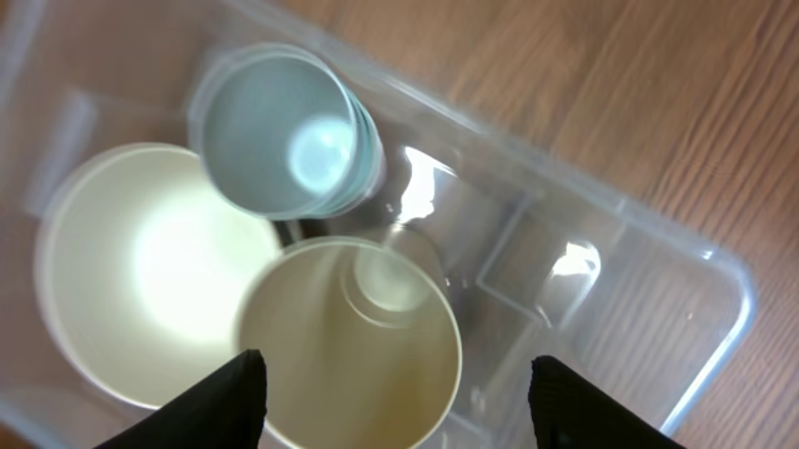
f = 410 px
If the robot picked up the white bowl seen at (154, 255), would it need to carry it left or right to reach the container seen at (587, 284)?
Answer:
right
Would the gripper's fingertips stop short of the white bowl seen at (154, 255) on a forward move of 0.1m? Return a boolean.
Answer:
true
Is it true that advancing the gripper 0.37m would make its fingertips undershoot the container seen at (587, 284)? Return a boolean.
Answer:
false
